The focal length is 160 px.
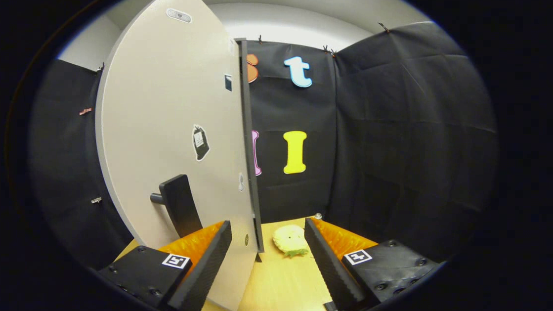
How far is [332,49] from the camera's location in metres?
1.076

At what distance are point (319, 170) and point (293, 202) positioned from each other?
0.341 meters

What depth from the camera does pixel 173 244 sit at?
3.30 inches

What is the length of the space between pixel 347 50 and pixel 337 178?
1169 mm

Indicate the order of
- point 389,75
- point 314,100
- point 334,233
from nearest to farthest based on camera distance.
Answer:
point 334,233
point 389,75
point 314,100

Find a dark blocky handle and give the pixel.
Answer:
[178,205]

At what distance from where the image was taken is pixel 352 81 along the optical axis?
3.196ft

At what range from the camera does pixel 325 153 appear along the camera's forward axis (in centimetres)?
119.4

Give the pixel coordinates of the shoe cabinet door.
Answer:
(173, 132)

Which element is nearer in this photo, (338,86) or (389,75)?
(389,75)

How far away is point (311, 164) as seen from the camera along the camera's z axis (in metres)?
1.172

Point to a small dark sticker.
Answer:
[200,142]

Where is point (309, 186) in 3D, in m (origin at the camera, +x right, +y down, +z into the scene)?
(0.251, 0.268, 1.202)

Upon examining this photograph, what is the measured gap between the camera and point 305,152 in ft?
3.738

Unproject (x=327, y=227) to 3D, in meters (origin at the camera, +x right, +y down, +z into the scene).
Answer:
(0.045, 0.071, 0.121)

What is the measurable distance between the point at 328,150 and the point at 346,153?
145 mm

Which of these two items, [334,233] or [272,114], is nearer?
[334,233]

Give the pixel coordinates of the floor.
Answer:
[282,285]

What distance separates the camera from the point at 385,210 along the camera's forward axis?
31.97 inches

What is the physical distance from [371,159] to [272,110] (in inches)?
29.55

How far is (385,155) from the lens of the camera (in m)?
0.827
